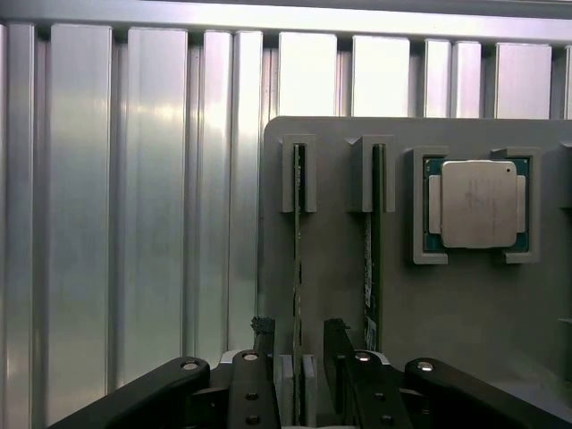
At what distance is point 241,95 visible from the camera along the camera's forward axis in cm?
18.7

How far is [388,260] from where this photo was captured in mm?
183

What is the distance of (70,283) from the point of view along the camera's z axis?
0.185m

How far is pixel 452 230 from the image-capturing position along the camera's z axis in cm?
17.1

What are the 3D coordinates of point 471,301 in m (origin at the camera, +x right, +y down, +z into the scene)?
(0.099, 0.044, 0.185)

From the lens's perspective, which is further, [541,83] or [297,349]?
[541,83]

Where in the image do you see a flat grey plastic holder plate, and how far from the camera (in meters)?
(331, 267), 0.182 meters

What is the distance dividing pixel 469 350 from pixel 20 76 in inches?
10.94

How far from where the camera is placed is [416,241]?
0.568 ft

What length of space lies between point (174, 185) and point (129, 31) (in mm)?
85

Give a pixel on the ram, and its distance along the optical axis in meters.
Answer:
(298,233), 0.157 meters

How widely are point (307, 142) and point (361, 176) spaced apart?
0.029 m

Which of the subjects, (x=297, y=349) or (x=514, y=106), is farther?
(x=514, y=106)

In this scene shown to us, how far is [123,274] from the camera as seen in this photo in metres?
0.188

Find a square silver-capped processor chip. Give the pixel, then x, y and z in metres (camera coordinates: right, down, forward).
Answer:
(477, 205), at (0.094, -0.007, 0.170)

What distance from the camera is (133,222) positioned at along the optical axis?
0.186 m

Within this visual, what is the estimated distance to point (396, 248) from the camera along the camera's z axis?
0.183 m

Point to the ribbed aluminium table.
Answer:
(134, 223)

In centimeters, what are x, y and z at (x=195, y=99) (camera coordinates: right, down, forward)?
(-4.8, -6.4, 18.9)

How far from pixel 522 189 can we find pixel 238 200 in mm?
143
